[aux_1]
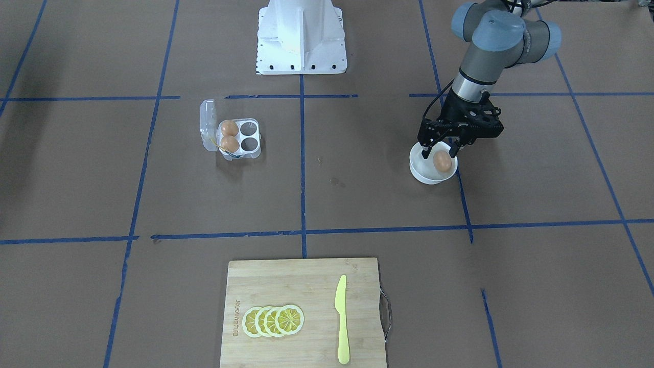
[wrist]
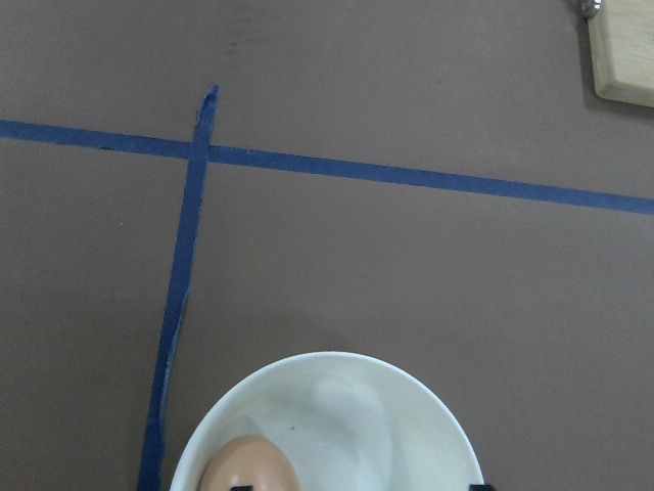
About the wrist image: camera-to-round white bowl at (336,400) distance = 8.5 inches
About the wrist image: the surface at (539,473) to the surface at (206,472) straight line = 6.4 inches
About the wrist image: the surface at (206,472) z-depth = 7.4 inches
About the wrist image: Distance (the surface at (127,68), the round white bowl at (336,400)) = 8.2 inches
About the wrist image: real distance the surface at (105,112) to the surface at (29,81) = 1.7 inches
